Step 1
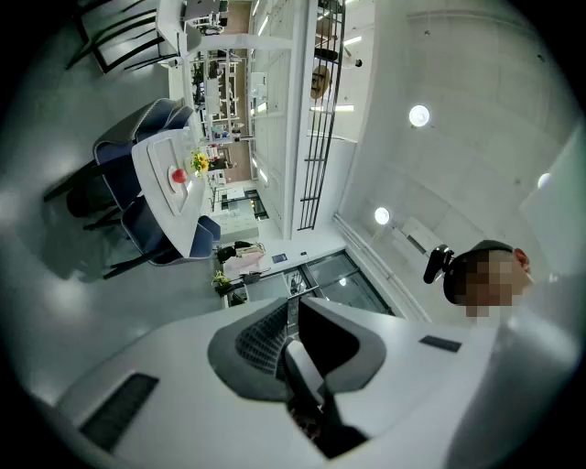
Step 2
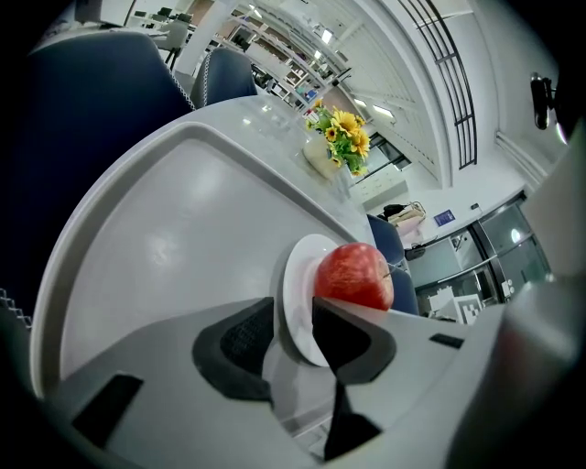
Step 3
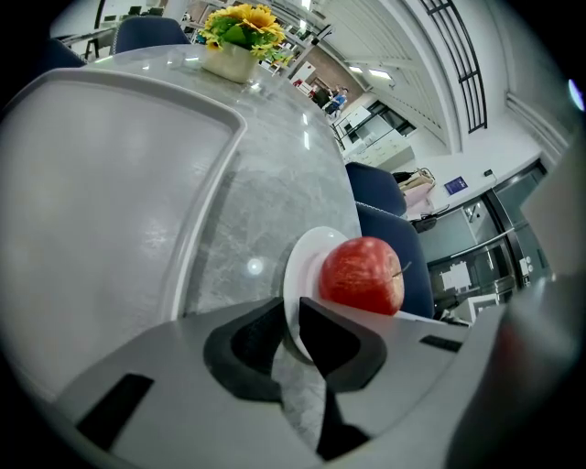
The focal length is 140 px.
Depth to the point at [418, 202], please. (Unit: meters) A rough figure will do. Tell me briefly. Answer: It's roughly 2.2m from the lens.
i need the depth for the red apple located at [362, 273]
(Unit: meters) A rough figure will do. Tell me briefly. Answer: It's 0.1m away.
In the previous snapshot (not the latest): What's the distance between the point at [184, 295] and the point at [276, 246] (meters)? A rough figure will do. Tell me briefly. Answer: About 0.1m apart.
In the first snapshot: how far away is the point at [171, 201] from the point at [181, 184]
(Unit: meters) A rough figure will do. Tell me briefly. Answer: They're about 0.2m apart.
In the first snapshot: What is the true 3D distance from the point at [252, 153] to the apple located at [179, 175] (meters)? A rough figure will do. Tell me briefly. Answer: They're about 6.3m apart.
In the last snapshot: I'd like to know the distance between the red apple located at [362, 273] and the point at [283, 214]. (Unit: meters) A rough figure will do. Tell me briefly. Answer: 0.1m
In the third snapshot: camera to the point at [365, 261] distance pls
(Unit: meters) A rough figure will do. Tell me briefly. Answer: The point at [365, 261] sits about 0.1m away.
